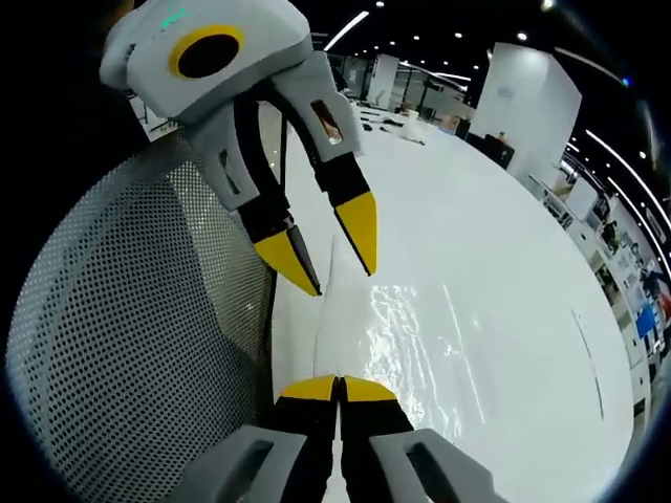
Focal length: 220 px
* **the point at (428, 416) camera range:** 14.8 cm
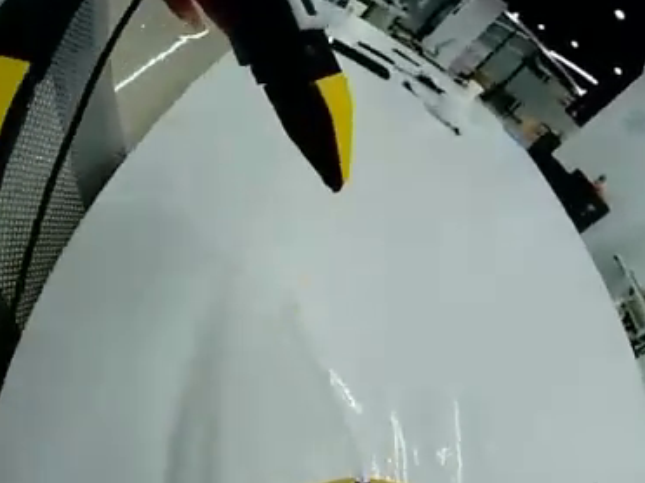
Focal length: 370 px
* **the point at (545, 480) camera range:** 25.1 cm
